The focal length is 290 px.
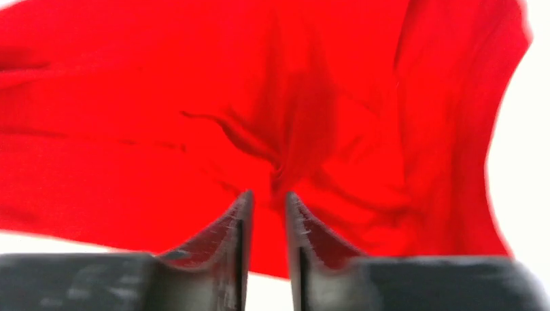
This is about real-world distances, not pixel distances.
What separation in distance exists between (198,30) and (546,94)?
0.849 ft

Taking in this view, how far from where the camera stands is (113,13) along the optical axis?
26.7 cm

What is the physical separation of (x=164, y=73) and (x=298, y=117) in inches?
4.97

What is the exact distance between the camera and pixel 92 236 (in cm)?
30.5

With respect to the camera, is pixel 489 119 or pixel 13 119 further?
pixel 13 119

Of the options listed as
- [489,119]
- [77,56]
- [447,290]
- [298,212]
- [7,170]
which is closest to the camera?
[447,290]

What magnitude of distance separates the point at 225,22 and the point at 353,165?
15.6cm

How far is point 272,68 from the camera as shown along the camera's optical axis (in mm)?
235

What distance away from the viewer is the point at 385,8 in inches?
8.26

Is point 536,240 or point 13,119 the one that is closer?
point 536,240

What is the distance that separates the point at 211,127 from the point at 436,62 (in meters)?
0.182

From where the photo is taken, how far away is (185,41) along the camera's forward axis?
0.826 feet

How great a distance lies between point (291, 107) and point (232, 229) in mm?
158

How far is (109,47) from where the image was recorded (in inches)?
10.70

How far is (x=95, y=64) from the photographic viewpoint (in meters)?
0.278

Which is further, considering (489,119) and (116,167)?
(116,167)

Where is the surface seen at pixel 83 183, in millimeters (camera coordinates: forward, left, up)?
(300, 196, -28)

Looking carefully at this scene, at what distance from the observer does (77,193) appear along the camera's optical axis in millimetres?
303

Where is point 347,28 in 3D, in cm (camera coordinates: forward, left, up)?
(21.8, -5.4, 9.5)

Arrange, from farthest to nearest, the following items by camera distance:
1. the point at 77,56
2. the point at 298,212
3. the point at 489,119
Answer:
the point at 77,56, the point at 489,119, the point at 298,212

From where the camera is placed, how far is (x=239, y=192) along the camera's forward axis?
10.02 inches

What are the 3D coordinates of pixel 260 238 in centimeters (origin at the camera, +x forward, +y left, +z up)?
(25.5, 1.2, -7.2)

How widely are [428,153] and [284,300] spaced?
17.4 cm
